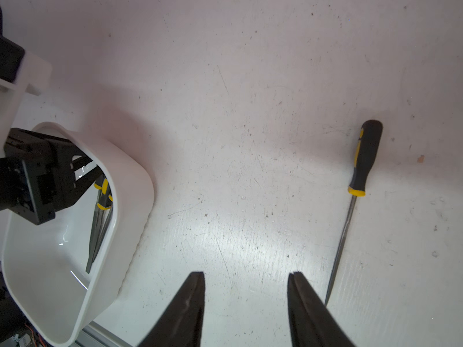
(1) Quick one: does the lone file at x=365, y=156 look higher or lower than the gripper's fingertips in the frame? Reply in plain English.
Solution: In the frame, the lone file at x=365, y=156 appears higher than the gripper's fingertips.
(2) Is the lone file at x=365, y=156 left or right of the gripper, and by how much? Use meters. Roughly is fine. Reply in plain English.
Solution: The side-to-side move that centers the gripper on the lone file at x=365, y=156 is 0.10 meters to the right.
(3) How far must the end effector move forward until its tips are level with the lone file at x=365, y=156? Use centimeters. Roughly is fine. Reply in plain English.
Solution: Measured along the approach axis, the fingertips are short of the lone file at x=365, y=156 by 9 centimeters.
